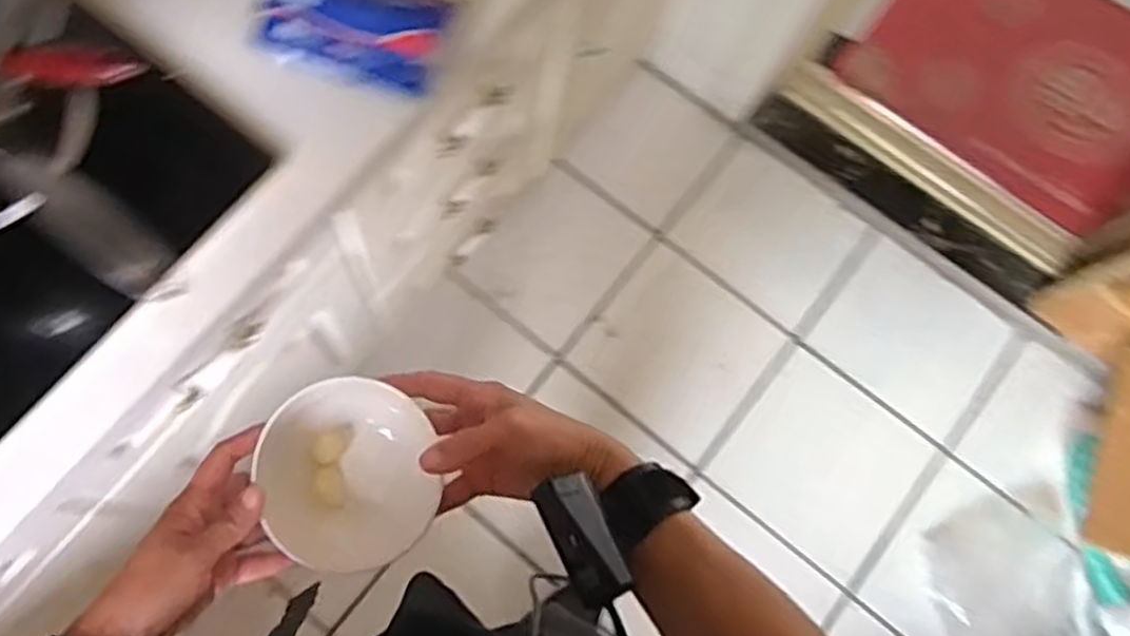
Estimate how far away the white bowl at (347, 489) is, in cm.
53.7
